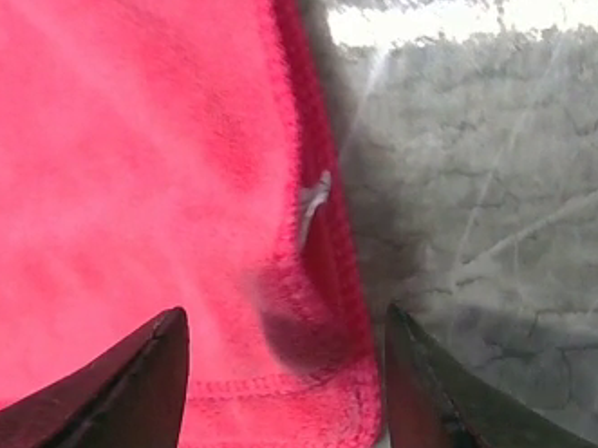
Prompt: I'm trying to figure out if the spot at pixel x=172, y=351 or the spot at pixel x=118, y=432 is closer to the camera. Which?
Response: the spot at pixel x=118, y=432

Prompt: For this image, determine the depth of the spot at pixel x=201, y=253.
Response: 18.3 cm

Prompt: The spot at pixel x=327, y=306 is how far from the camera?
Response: 16.2 cm

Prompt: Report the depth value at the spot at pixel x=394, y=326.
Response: 13.6 cm

